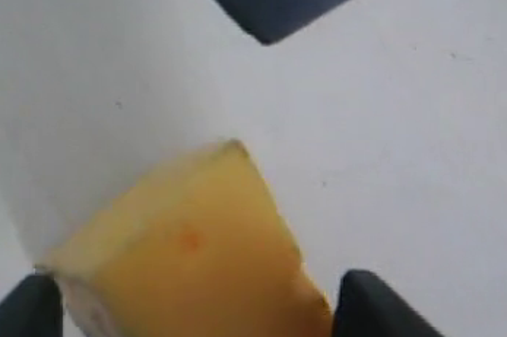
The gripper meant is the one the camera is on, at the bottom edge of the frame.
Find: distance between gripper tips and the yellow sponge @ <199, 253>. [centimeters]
1.4cm.
